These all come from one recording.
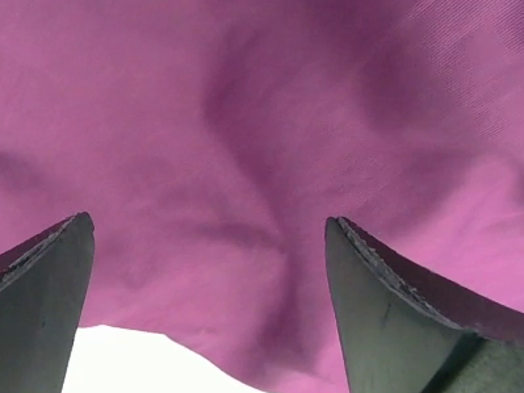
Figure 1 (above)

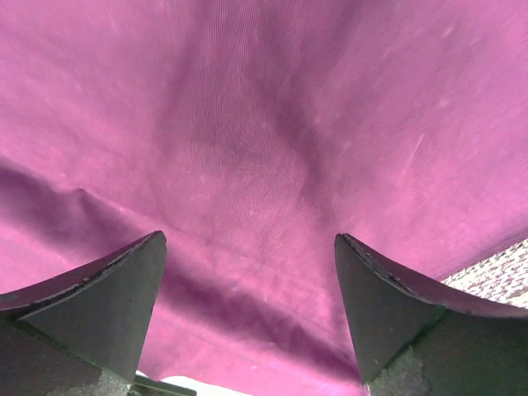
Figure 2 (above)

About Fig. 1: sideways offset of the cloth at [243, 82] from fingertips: right 1.0 cm
